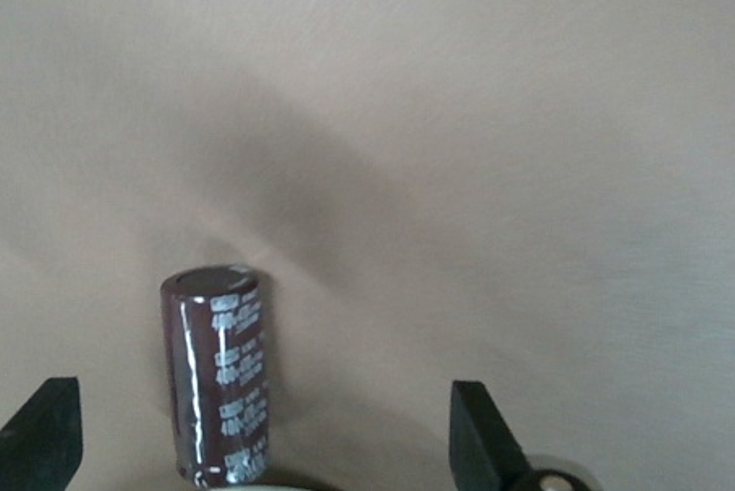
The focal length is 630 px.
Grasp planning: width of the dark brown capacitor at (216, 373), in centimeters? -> Around 2.9 centimeters.
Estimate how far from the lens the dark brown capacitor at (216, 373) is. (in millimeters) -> Around 182 millimeters.
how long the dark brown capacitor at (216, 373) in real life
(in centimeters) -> Around 6.5 centimeters.
